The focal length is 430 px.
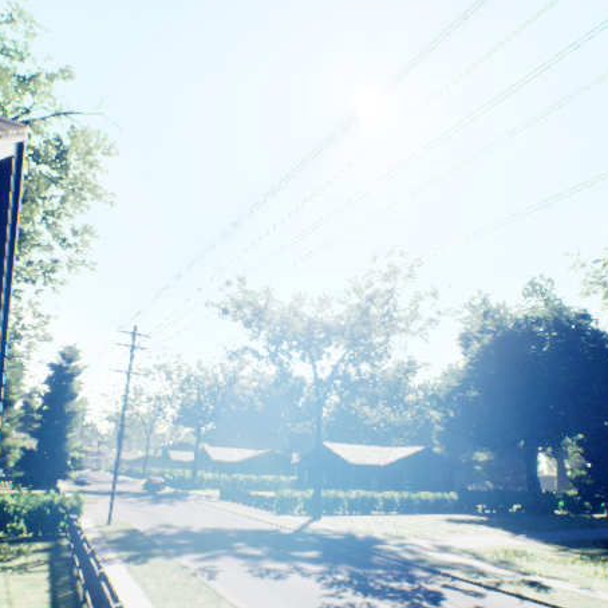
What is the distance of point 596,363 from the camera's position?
4796 centimetres

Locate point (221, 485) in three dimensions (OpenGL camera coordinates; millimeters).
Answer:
(-12720, -28084, -62213)

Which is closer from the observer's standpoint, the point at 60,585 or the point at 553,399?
the point at 60,585

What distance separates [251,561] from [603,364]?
47.9m

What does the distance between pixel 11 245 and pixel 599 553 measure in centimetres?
2881

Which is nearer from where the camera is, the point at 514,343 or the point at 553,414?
the point at 553,414

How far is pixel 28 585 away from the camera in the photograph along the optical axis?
1114 centimetres

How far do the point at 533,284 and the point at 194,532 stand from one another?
43428 millimetres

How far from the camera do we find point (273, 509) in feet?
111

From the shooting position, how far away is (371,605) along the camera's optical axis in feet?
36.8

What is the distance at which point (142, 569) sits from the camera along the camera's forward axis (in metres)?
13.2

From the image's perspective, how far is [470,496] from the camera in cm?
4353

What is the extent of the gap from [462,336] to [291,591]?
4704 cm

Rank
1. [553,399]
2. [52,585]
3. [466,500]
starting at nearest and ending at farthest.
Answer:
[52,585] → [466,500] → [553,399]

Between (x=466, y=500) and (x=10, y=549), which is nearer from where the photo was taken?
(x=10, y=549)

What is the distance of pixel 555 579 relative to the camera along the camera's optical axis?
49.9 feet

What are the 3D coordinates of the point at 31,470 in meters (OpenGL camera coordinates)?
(-26.97, -16.59, -39.16)

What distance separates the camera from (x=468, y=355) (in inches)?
1758

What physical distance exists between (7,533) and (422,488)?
41.7m

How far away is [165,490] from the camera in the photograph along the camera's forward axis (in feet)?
171

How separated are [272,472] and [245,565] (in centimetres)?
6118

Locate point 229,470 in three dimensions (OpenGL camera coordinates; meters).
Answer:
(-13.75, -30.90, -74.80)

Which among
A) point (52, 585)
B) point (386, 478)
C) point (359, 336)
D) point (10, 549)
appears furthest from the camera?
point (386, 478)
